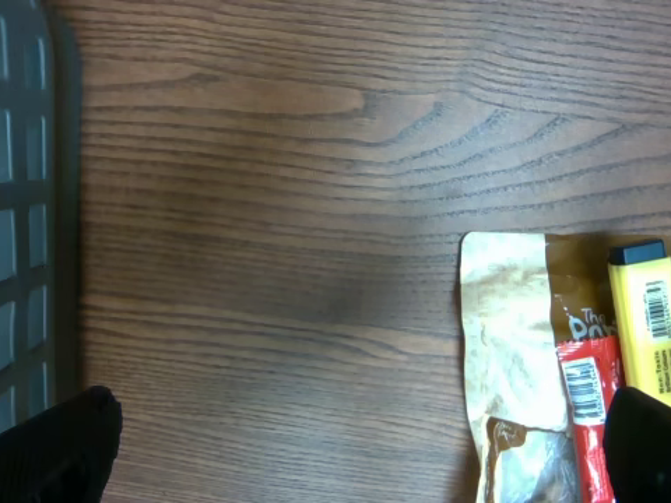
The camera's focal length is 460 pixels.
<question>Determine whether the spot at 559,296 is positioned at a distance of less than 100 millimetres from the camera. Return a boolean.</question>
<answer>false</answer>
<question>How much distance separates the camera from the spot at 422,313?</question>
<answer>approximately 247 millimetres</answer>
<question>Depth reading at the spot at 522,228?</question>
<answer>approximately 236 millimetres</answer>
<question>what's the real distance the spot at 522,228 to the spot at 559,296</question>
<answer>approximately 40 millimetres</answer>
